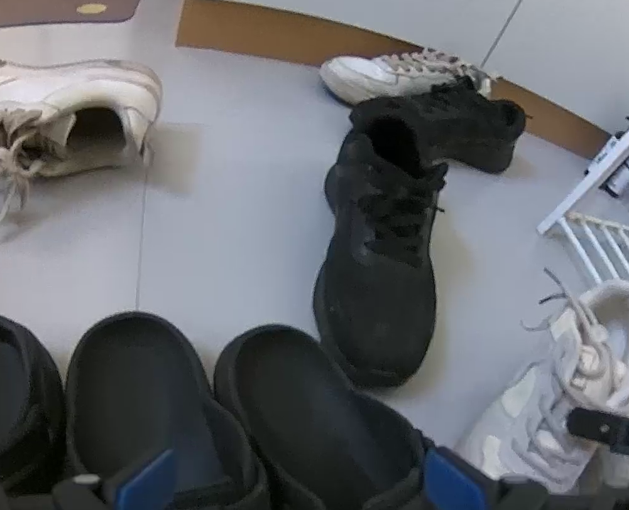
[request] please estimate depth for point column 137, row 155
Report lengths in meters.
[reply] 0.401 m.
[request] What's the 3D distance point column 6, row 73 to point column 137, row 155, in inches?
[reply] 6.5 in.
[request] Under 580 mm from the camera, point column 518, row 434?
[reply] Yes.
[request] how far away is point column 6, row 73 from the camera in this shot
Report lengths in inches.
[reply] 13.8 in.
